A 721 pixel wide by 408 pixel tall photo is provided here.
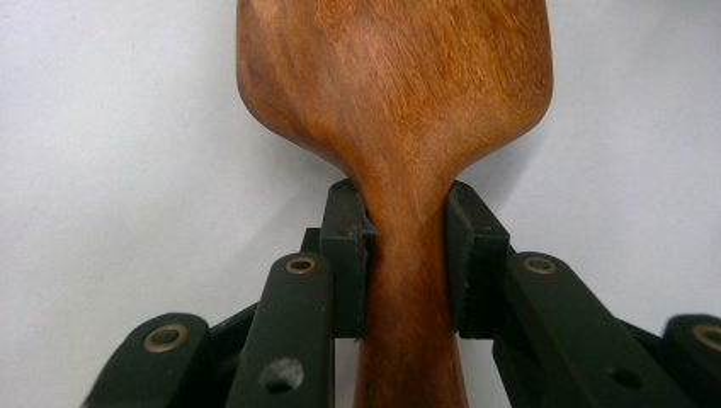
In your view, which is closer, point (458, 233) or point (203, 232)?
point (458, 233)

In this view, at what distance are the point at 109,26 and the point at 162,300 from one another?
0.351 ft

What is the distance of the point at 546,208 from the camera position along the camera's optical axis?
118mm

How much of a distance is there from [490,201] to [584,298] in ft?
0.200

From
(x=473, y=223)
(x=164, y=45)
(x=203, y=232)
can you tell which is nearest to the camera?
(x=473, y=223)

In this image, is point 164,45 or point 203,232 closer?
point 203,232

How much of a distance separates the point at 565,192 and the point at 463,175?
0.034 meters

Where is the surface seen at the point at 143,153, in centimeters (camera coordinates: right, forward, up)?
(-7.1, 12.1, 1.7)

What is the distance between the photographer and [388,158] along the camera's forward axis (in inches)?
2.94

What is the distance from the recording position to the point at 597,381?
45mm

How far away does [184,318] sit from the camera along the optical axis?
0.062 m

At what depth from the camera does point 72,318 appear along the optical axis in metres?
0.104

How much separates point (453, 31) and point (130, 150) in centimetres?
10.7

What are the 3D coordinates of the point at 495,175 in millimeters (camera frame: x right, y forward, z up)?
(45, 122, 9)

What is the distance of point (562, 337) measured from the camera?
53 mm

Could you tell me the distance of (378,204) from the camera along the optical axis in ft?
0.248

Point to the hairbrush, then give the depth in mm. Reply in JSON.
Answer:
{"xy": [400, 109], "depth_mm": 75}

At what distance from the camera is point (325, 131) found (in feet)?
0.252
